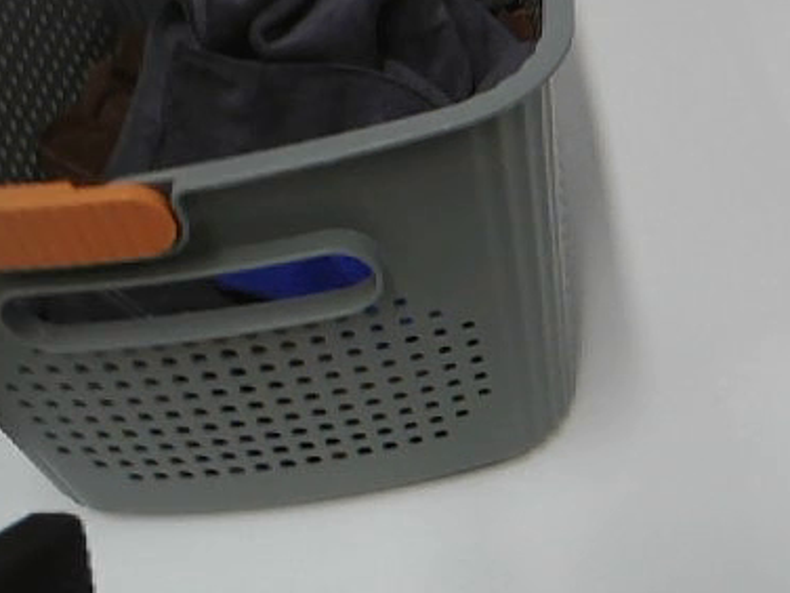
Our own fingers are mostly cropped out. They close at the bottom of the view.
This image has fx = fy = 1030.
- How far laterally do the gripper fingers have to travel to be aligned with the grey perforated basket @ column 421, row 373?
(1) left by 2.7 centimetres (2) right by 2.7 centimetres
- 1
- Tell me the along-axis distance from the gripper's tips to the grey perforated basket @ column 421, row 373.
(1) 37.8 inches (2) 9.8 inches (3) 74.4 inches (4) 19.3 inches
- 2
